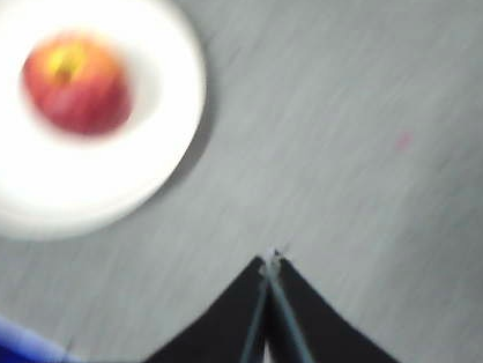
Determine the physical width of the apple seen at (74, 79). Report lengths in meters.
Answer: approx. 0.062 meters
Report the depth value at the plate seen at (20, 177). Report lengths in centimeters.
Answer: approx. 38.4 centimeters
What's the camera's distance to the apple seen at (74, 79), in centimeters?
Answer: approx. 34.6 centimeters
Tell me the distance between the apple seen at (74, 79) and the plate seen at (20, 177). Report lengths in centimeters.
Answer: approx. 9.3 centimeters
